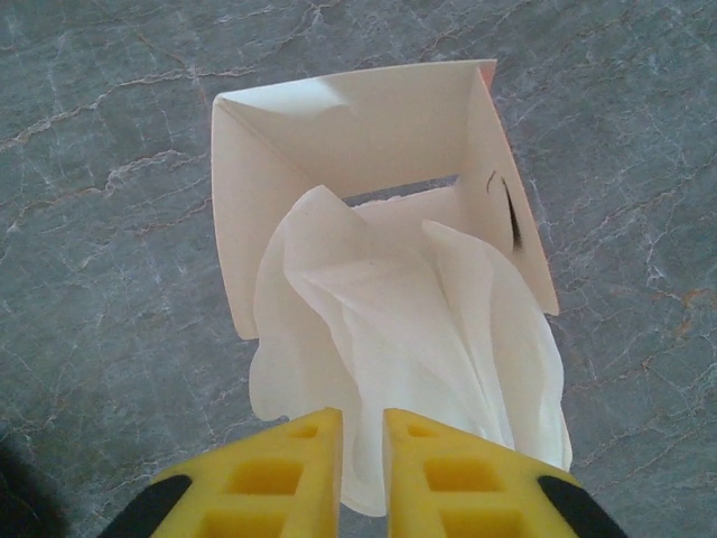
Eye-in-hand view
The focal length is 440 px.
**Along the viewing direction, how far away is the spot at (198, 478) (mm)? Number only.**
63

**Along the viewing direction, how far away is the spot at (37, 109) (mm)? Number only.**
209

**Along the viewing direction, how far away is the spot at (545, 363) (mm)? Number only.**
94

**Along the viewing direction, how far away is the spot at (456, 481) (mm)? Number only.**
72

